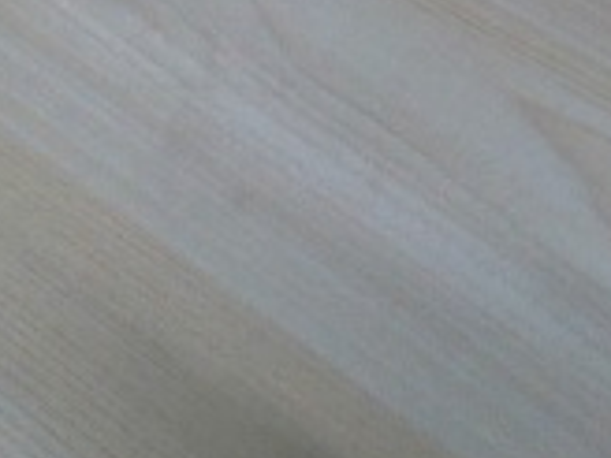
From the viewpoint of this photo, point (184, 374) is 16 cm away.
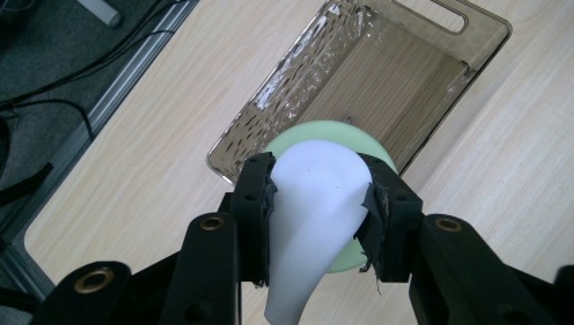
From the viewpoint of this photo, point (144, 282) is 6 cm away.
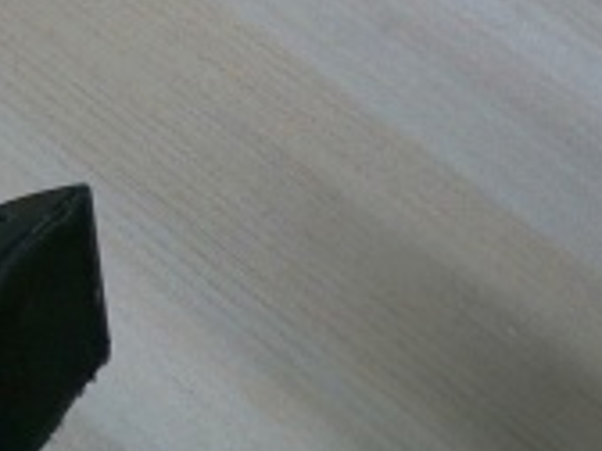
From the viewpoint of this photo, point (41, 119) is 17 cm away.
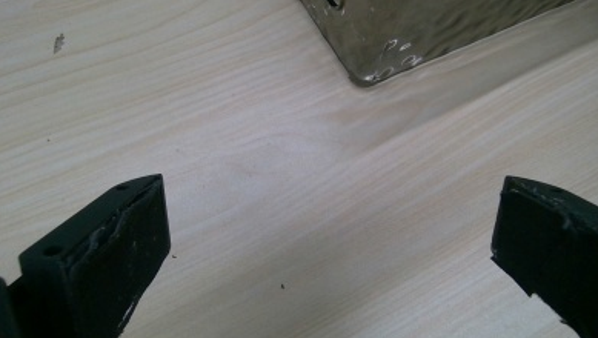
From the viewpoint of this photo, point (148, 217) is 8 cm away.
